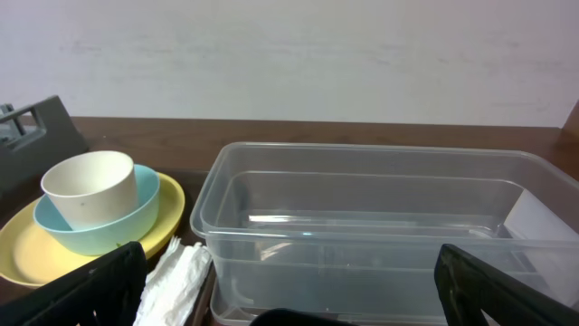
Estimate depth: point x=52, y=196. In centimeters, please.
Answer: approximately 27.0cm
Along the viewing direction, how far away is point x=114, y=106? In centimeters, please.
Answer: approximately 61.8cm
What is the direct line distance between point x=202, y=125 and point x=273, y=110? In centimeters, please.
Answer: approximately 14.8cm
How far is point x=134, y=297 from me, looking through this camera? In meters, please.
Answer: approximately 0.090m
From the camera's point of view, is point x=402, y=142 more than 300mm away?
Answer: yep
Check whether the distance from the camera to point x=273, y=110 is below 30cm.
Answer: nope
